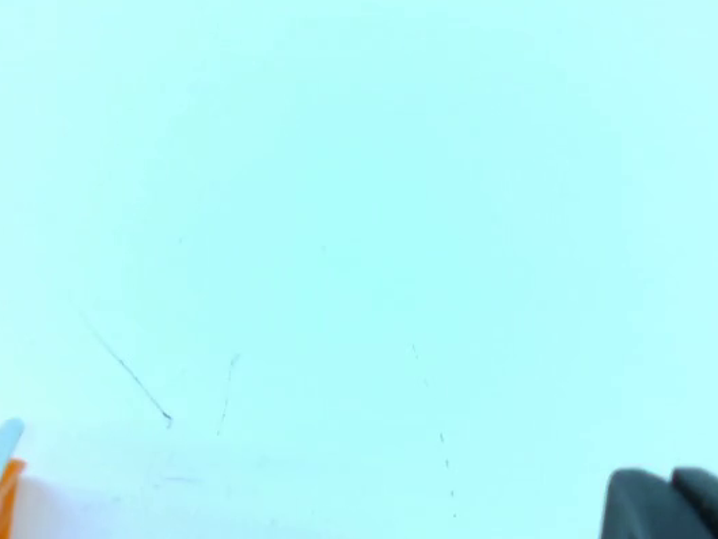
Can you tell how far point [600, 83] is from the camera (m)? No need to be exact. around 0.62 m
At what distance from the camera does point [349, 465] appear (m)? No need to be exact. around 0.62 m
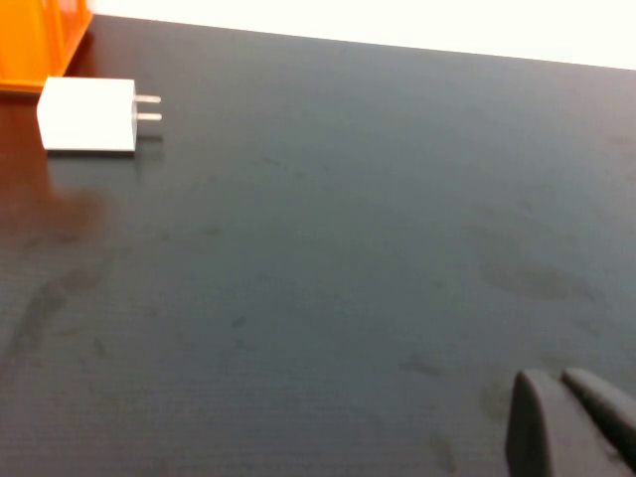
Can you tell how far point [259, 33] is from the camera (m)? No need to be exact. around 0.56 m
At what distance from the camera does point [289, 412] appear (m)? No need to be exact. around 0.27 m
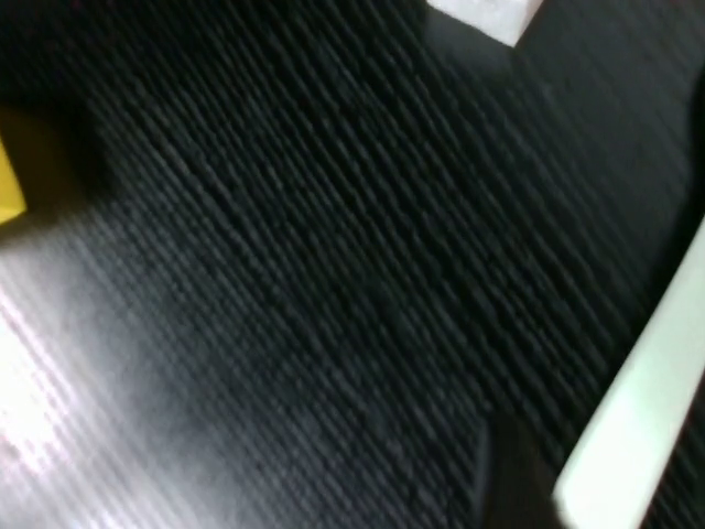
Can you tell how far point [627, 140] is from the camera (m)? No need to be exact. around 0.17 m
At what distance from the camera does point [159, 158] appear (m)? No need to be exact. around 0.18 m
